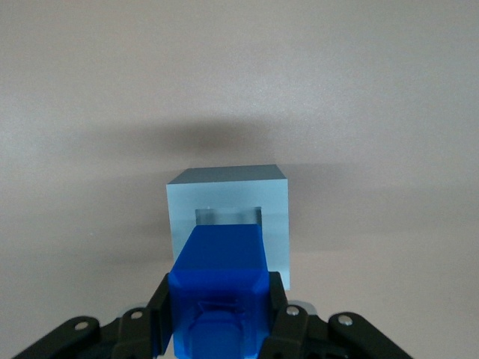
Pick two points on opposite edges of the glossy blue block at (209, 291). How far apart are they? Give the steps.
Actual span ≈ 4.3 cm
Edges: (170, 291), (268, 291)
Apparent span = 268 - 170 = 98 px
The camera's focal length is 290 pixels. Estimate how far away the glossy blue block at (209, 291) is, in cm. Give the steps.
Distance from the camera = focal length × actual span / apparent span = 290 × 4.3 / 98 = 12.7 cm
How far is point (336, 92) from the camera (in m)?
0.276
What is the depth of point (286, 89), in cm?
27.6
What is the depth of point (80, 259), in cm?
30.7
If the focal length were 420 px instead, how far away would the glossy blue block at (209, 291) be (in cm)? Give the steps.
Distance from the camera = focal length × actual span / apparent span = 420 × 4.3 / 98 = 18.4 cm
